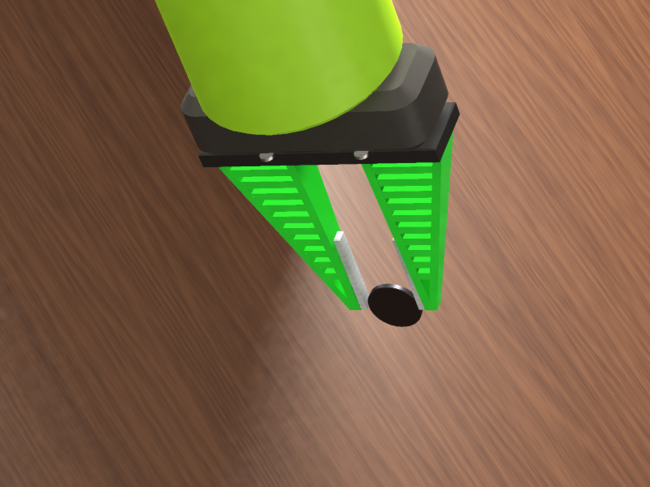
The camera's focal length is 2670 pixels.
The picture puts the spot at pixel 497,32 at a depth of 6.7 feet.
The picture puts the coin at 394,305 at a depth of 3.0 feet.
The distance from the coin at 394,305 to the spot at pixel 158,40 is 3.6 feet.
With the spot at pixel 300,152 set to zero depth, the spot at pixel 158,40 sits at 3.7 feet.
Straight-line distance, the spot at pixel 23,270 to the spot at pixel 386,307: 3.2 feet.
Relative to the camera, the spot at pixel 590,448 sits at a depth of 6.2 feet.
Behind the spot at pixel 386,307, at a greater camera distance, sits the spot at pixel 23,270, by 3.1 feet.
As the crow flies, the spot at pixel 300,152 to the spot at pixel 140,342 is 3.3 feet.
